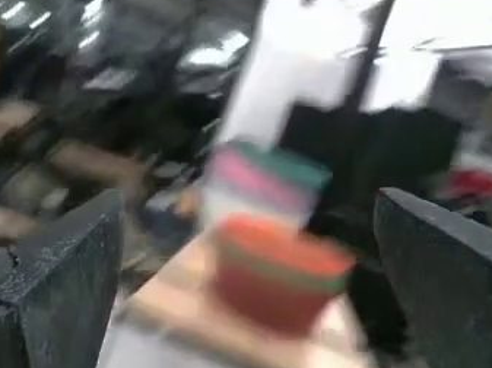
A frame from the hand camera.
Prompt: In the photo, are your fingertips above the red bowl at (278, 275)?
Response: yes

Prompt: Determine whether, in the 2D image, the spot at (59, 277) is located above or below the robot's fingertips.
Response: below

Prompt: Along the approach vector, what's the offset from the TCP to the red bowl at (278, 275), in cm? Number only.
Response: 21.8

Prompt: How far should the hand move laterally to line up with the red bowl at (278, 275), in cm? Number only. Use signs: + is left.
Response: -4.4

